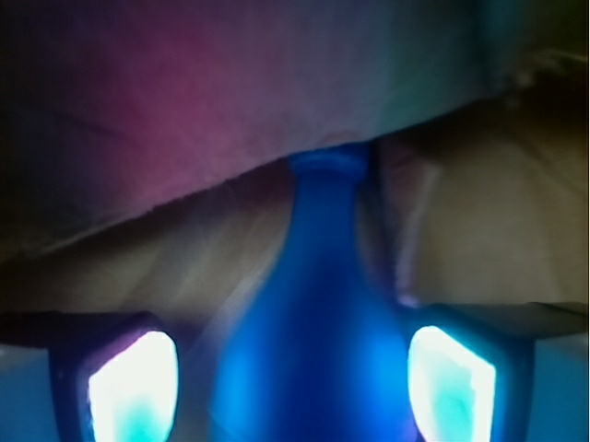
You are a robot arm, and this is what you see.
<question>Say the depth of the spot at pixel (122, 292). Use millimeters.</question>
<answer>100</answer>
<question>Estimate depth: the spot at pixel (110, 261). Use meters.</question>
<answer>0.103</answer>
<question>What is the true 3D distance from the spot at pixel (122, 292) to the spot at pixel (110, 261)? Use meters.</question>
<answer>0.012</answer>
